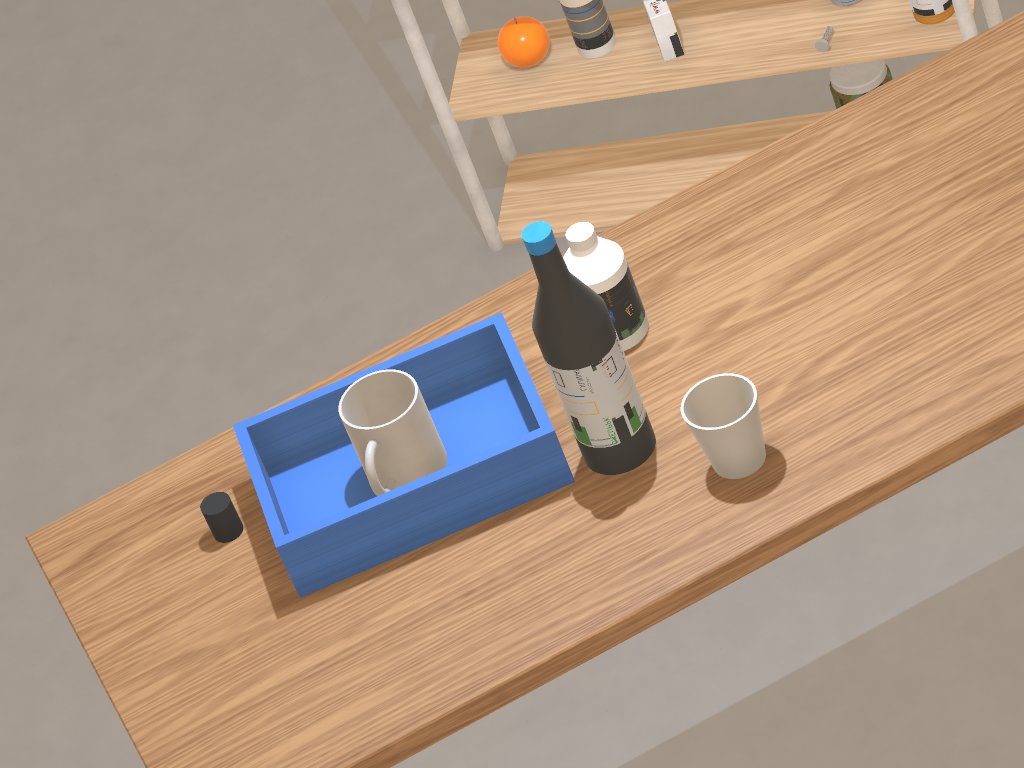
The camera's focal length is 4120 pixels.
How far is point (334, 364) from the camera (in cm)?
563.1
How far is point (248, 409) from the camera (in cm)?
561.5
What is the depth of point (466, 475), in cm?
409.4
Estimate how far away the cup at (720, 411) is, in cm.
412.0
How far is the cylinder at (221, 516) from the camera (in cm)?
420.2
